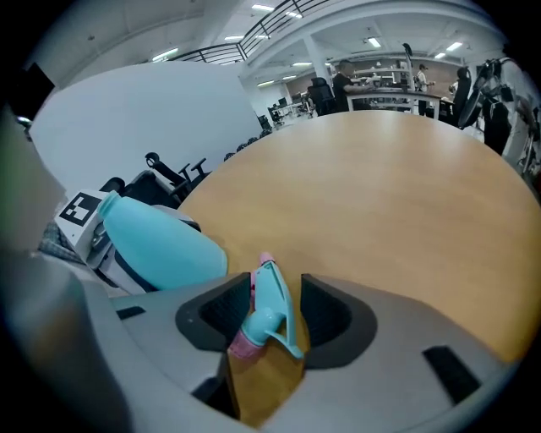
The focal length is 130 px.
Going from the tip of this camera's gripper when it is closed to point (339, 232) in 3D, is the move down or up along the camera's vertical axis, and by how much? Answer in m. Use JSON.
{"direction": "up", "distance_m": 0.032}

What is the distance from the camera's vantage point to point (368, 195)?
146 mm

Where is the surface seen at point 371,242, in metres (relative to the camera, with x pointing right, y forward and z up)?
(0.096, 0.106, -0.029)

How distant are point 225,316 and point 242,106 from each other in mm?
3236

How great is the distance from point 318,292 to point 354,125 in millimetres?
488

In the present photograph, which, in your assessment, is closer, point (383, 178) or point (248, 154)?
point (383, 178)

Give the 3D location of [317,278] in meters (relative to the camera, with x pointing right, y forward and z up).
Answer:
(0.035, 0.094, -0.053)

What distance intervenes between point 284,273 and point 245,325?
6.3 centimetres

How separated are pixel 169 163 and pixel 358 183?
236.4 cm

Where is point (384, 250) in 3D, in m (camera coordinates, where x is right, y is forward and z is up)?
(0.104, 0.095, -0.035)

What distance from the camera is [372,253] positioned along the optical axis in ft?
0.326

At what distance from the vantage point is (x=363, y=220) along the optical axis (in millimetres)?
125

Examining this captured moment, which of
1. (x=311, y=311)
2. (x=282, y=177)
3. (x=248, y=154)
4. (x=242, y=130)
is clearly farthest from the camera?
(x=242, y=130)

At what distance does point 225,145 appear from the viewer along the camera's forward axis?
2233mm

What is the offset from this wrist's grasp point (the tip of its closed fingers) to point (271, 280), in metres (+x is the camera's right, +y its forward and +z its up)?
(0.005, 0.006, -0.010)

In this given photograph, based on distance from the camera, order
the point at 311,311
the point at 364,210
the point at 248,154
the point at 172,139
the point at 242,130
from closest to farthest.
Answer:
1. the point at 311,311
2. the point at 364,210
3. the point at 248,154
4. the point at 172,139
5. the point at 242,130

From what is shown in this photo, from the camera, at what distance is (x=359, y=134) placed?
0.910 feet

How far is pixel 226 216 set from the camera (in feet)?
0.765

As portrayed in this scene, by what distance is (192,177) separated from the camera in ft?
6.313

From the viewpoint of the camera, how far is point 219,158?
221.6 cm

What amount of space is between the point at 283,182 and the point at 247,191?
3.19 inches

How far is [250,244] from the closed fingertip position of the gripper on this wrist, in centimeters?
6.3

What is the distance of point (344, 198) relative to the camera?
160 mm

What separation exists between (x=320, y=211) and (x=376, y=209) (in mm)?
69

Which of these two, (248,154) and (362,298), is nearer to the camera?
(362,298)

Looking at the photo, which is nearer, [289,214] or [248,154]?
[289,214]

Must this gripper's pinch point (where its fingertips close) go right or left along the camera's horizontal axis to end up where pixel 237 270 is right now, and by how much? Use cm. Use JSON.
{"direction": "left", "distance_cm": 3.7}
